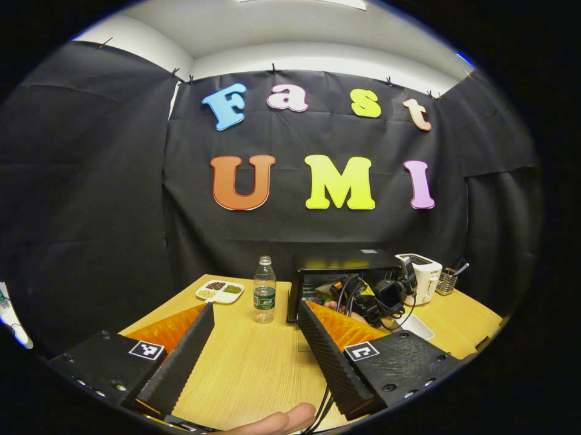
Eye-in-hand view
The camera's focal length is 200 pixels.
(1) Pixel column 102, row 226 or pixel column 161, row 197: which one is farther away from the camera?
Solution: Pixel column 161, row 197
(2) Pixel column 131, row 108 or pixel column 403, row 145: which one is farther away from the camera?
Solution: Pixel column 403, row 145
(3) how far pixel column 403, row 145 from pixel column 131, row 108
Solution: 1376 mm
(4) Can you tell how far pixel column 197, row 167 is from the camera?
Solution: 831 mm
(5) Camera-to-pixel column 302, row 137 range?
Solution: 880 mm
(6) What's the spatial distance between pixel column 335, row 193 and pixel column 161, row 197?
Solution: 817 mm
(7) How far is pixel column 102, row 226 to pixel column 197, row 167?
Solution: 545 mm
